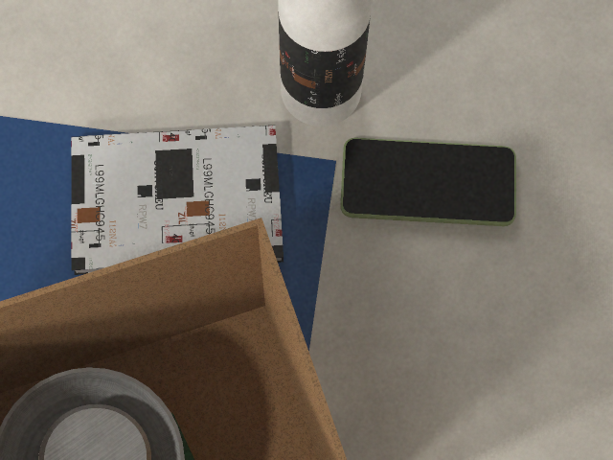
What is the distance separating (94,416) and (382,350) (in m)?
0.265

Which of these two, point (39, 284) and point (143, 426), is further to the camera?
point (39, 284)

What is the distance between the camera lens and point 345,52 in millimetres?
974

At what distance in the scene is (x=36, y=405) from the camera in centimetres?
92.1

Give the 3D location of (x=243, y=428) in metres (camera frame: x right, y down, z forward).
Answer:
(-0.053, 0.169, 1.011)

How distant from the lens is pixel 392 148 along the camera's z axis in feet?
3.579

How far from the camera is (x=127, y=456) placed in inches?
35.70

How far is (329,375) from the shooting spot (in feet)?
3.382

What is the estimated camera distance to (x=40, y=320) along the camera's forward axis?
875mm

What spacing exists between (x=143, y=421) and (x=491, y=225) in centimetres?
35.9

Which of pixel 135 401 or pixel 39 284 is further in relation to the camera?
pixel 39 284

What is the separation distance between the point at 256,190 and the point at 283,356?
6.02 inches

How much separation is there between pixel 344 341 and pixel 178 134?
24.2 centimetres

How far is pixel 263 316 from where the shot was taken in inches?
41.08

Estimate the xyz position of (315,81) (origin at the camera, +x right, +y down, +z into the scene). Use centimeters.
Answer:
(0.8, -12.7, 101.9)

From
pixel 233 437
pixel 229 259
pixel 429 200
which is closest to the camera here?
pixel 229 259

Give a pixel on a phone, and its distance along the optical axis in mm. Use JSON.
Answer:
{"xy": [428, 182], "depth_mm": 1080}

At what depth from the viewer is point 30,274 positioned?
1.057 m
